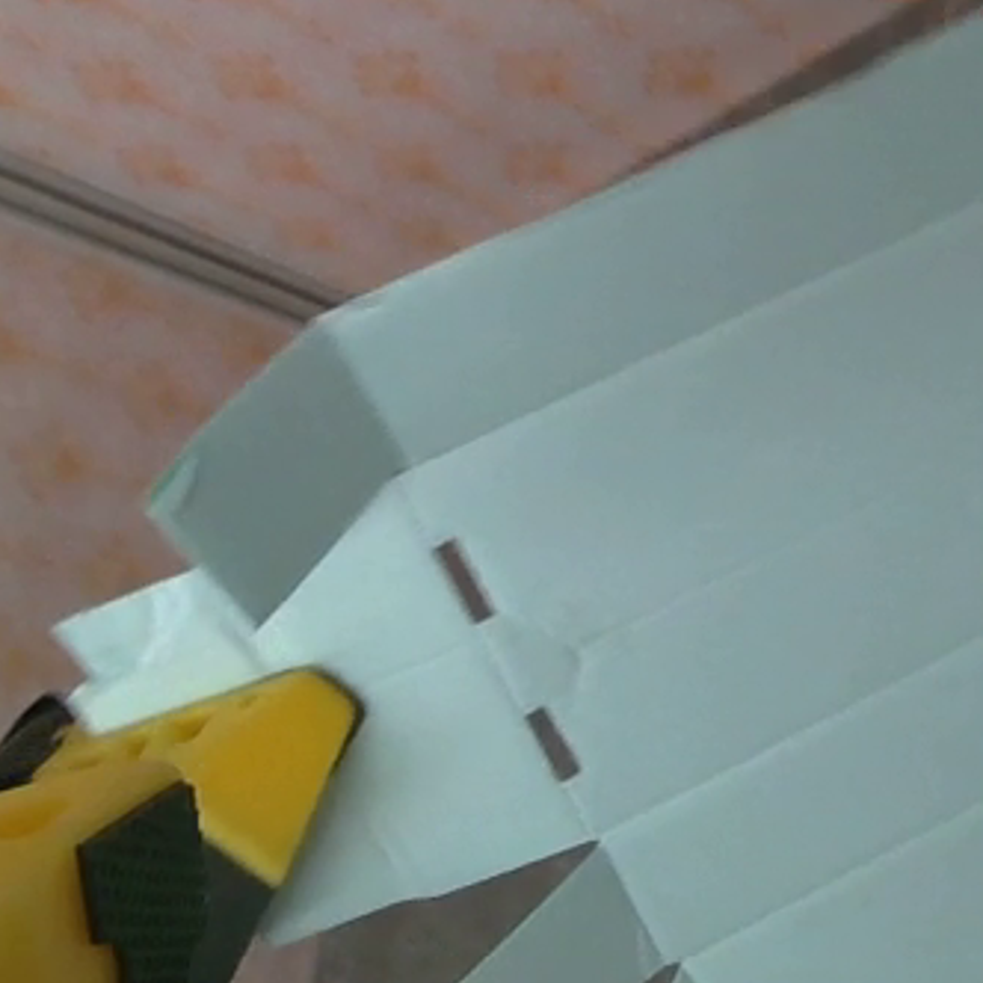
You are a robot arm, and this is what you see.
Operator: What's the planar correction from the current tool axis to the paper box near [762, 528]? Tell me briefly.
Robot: Shift 2.1 cm to the right and 6.4 cm down.
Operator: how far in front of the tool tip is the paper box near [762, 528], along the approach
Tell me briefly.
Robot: Something like 13.9 cm.
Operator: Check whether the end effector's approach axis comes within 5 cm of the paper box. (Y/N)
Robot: N.
